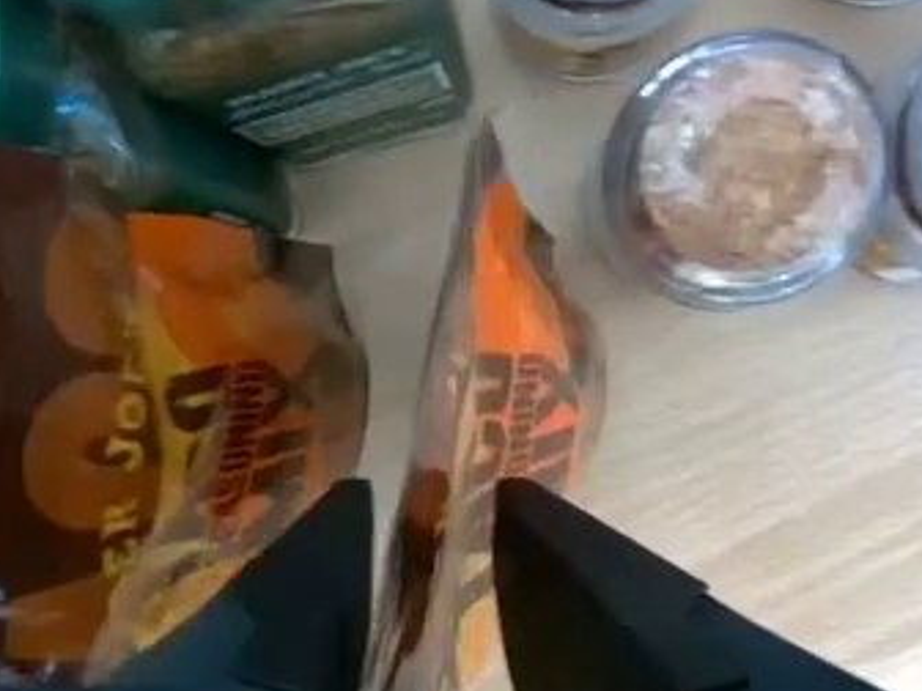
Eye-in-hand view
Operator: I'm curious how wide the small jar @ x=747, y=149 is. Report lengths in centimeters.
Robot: 3.8
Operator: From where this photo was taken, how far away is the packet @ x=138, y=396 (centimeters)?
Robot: 10.1
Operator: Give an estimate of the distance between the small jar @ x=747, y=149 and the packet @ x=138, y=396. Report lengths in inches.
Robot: 3.4
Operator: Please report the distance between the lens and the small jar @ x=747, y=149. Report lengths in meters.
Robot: 0.120
